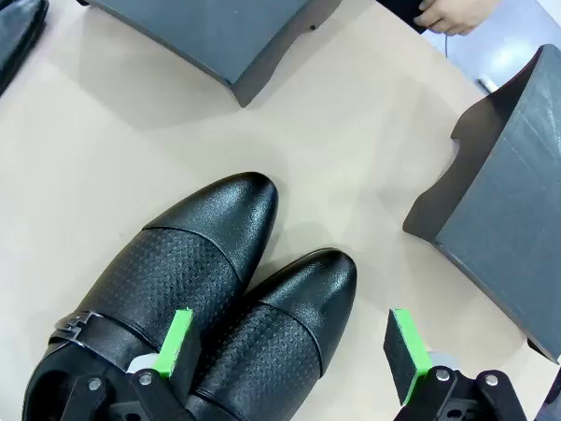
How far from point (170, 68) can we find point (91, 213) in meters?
0.144

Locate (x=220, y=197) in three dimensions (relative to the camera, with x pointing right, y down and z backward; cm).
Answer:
(-4.0, -0.9, -22.4)

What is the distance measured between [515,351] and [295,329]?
10.59 inches

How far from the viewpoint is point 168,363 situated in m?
0.107

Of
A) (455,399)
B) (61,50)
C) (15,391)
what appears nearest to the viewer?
(455,399)

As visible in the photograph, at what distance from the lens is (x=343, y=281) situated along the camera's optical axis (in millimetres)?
229

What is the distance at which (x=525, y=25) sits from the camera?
1.255 metres

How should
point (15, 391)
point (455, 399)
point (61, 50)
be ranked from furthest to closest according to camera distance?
point (61, 50)
point (15, 391)
point (455, 399)

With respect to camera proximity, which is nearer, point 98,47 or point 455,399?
point 455,399

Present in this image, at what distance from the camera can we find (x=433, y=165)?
0.300m

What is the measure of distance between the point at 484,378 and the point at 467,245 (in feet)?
0.506

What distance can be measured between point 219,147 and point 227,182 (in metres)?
0.052

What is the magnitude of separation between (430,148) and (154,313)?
0.278 meters

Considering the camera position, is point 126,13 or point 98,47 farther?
point 98,47

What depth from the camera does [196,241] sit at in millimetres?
208

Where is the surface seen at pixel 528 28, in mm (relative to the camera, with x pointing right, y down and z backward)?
(1320, -991, -1258)

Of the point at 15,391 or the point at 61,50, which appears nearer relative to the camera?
the point at 15,391

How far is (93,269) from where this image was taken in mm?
237

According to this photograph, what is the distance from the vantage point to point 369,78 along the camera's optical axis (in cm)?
30.5

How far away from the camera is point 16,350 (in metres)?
0.210

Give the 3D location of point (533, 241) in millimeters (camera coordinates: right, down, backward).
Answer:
(207, 23, -221)

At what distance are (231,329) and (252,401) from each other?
47 mm

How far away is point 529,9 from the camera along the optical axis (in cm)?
130.1
